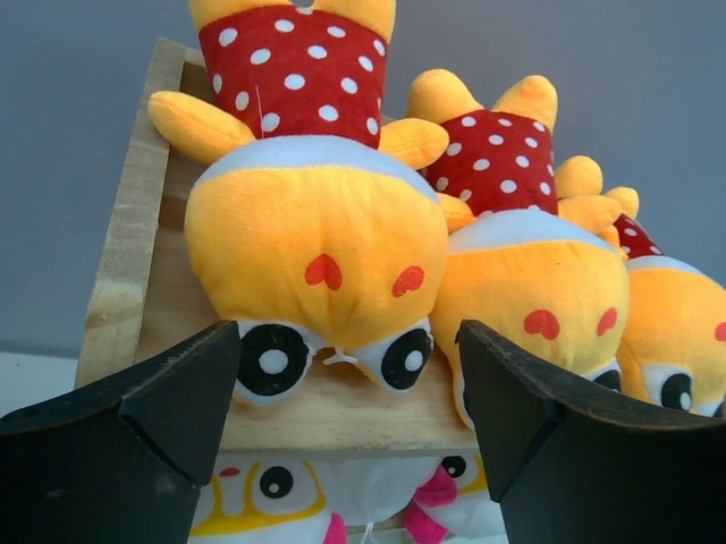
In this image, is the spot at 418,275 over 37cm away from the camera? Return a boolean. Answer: False
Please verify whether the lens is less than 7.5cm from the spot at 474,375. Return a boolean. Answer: False
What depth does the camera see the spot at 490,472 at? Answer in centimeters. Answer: About 11.2cm from the camera.
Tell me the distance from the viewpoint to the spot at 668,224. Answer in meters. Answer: 0.538m from the camera.
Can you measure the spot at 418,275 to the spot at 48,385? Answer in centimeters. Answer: About 56.0cm, straight-line.
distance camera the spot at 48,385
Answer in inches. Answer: 21.0in from the camera.
